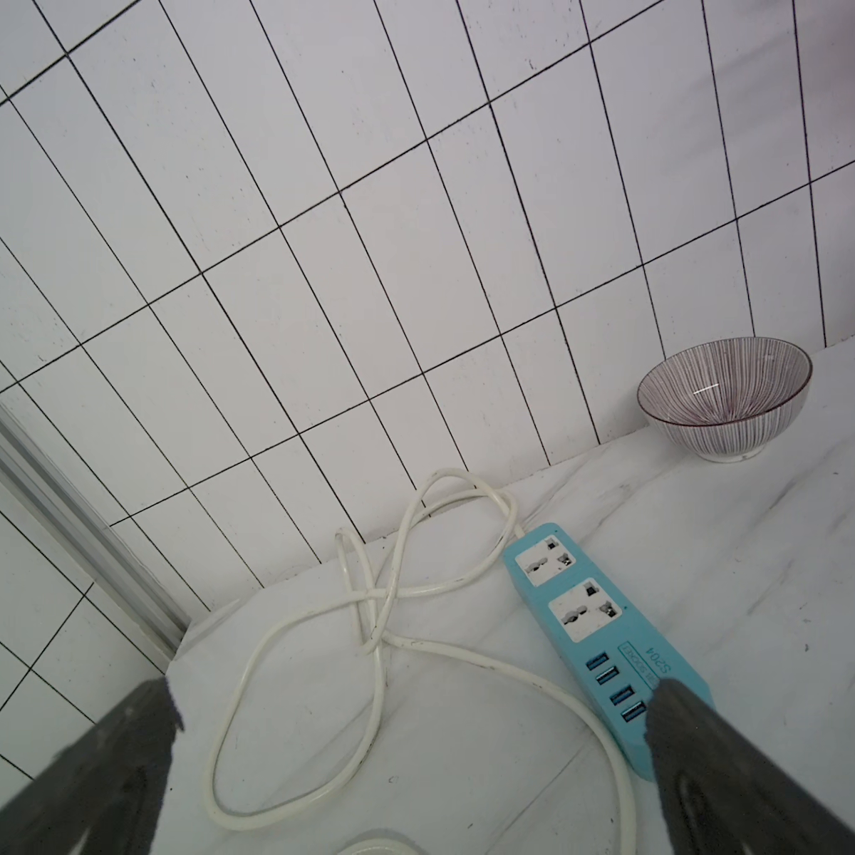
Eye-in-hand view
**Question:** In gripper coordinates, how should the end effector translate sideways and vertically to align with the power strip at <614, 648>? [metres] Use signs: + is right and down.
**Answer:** +0.115, +0.126

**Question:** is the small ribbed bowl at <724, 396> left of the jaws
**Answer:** no

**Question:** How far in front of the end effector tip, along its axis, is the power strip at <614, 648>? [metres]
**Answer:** 0.118

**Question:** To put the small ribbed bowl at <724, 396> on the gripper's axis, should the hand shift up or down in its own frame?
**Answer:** down

